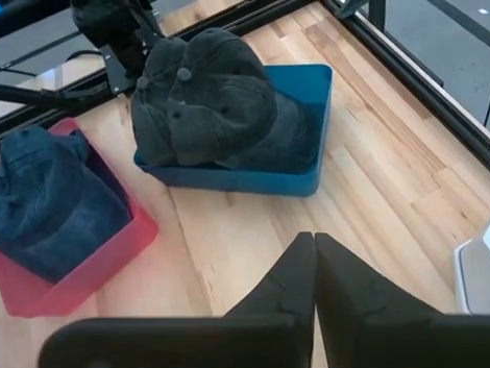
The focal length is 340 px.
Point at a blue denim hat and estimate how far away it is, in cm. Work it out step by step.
Pixel: (46, 212)
Opposite edges: (7, 256), (89, 150)
Span in pixels = √((89 − 7)² + (256 − 150)²) = 134 px
Actual span ≈ 17.1 cm
Distance = focal length × actual span ÷ span in pixels = 340 × 17.1 ÷ 134 = 43.4 cm
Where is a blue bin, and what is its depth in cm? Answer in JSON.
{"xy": [302, 81], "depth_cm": 49.9}
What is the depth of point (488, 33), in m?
1.701
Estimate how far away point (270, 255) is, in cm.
42.7
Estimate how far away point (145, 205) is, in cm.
50.0
